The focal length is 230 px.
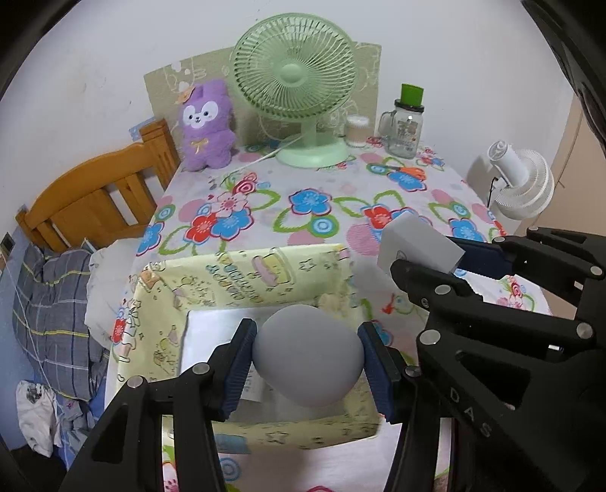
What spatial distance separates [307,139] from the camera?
46.5 cm

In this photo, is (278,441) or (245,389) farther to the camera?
(245,389)

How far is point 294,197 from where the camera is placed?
39.5 cm

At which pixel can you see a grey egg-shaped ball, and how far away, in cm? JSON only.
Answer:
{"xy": [307, 360], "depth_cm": 9.9}

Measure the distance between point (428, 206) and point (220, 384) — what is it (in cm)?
42.6

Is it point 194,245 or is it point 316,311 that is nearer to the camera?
point 316,311

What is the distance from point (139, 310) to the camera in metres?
0.168

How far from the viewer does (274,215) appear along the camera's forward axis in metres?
0.369

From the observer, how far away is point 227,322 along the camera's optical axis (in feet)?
0.818

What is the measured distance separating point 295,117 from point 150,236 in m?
0.344

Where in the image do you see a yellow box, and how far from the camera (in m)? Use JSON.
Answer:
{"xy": [242, 273], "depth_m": 0.207}

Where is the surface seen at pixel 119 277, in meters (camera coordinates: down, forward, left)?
(0.027, 0.382, 0.396)

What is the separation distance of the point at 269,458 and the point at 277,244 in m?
0.272

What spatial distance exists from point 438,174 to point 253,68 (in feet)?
1.463

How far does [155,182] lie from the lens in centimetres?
56.7

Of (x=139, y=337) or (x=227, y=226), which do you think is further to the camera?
(x=227, y=226)

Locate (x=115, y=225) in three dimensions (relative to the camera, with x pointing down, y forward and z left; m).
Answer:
(-0.140, 0.624, 0.684)

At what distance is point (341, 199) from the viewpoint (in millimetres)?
390

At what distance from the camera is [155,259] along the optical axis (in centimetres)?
32.6
